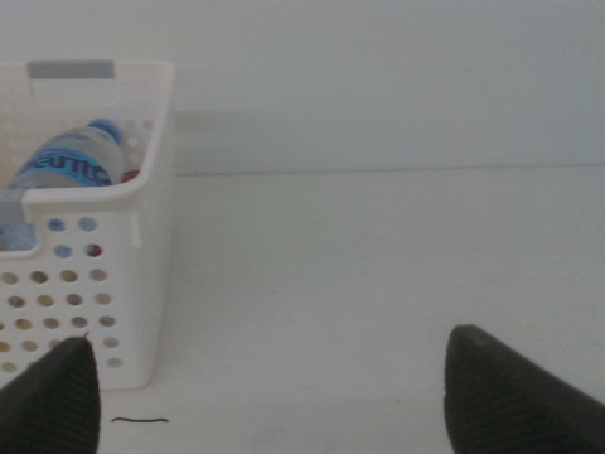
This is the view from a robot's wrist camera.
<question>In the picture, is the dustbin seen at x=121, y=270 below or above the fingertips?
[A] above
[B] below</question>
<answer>A</answer>
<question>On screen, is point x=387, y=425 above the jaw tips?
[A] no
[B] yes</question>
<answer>A</answer>
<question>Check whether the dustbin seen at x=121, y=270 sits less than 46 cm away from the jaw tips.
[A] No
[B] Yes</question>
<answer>B</answer>
